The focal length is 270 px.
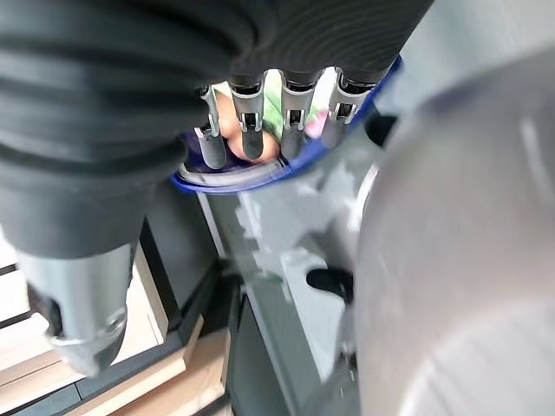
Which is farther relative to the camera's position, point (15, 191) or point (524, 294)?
point (524, 294)

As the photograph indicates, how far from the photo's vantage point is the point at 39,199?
4.5 centimetres

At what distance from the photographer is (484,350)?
5.50 inches

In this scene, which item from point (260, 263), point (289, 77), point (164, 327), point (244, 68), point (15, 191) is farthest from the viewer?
point (260, 263)

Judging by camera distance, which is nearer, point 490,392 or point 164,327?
point 490,392

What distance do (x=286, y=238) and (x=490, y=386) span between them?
0.619 meters

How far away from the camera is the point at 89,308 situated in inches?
2.59

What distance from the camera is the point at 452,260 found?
0.575 ft

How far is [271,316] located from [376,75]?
821 mm

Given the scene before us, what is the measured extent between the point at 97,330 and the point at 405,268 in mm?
184

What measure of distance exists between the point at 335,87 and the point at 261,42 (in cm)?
7.9

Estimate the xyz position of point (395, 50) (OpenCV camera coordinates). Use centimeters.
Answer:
(3.7, -4.8, 7.8)

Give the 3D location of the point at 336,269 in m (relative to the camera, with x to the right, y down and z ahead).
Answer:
(0.181, 0.121, 0.684)

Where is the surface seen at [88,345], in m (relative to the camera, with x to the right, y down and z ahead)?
(-0.048, 0.034, 0.075)

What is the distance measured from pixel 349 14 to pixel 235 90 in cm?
8.0

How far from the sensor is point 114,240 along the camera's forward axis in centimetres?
5.8

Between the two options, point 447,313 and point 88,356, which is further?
point 447,313

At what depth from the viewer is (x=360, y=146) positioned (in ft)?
2.034

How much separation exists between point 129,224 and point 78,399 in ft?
1.295

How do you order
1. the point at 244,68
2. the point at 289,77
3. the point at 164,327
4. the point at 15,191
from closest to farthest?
the point at 15,191
the point at 244,68
the point at 289,77
the point at 164,327

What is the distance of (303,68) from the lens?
0.082m

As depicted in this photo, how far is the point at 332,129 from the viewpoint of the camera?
6.30 inches

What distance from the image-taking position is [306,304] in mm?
757
